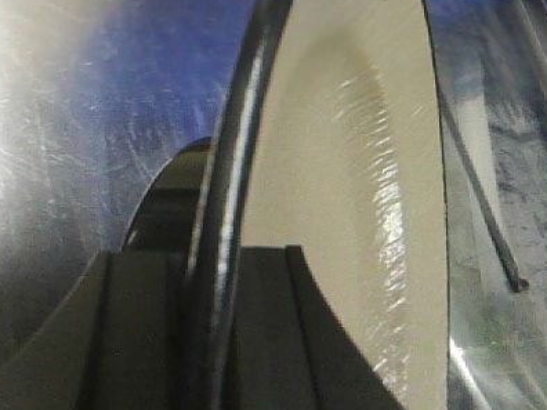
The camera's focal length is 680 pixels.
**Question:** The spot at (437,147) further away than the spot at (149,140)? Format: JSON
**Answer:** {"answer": false}

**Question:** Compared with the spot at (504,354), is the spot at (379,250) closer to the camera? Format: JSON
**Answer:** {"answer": true}

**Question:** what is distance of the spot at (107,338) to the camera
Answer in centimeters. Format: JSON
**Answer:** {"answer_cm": 8.8}

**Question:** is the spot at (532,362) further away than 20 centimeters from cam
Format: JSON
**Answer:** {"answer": true}

